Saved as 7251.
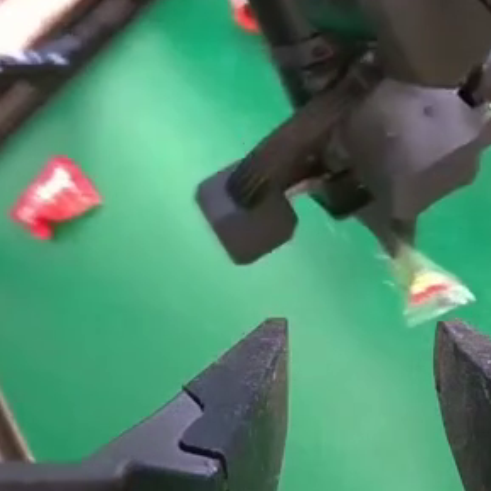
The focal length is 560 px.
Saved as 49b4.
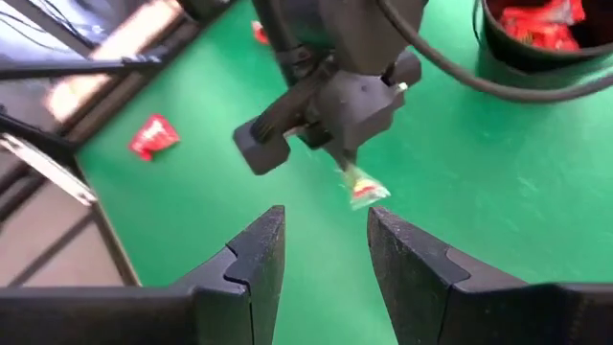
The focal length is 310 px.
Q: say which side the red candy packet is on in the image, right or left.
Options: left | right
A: left
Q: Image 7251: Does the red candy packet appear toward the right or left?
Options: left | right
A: left
